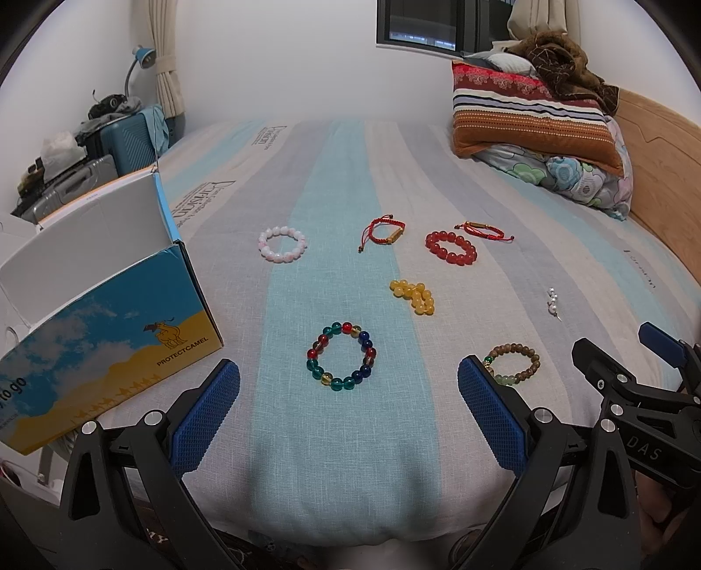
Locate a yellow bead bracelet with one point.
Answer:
(412,296)

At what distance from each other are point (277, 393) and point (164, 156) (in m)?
1.09

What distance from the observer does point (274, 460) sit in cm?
16.2

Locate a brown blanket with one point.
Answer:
(561, 63)

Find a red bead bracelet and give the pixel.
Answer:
[451, 247]

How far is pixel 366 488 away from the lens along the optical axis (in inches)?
5.84

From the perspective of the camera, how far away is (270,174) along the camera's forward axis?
0.60 metres

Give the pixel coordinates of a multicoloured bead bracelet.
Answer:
(341, 355)

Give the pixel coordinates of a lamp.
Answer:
[146,58]

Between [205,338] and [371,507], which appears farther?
[205,338]

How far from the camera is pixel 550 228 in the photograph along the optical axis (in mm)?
452

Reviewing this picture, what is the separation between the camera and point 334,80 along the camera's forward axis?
0.95 meters

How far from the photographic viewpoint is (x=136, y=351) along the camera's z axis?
0.16m

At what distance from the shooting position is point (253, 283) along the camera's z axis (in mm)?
291

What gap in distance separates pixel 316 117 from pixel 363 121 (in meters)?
0.22

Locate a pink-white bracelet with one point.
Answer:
[281,243]

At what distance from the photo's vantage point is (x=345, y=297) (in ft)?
0.92

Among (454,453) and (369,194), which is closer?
(454,453)

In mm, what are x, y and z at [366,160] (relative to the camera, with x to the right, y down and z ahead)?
(50, -357, 693)

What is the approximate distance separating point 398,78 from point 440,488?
53.91 inches

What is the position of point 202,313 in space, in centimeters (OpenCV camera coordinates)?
(-11.8, 2.0, 19.4)

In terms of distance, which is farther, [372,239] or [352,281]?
[372,239]

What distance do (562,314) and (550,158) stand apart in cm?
74.2
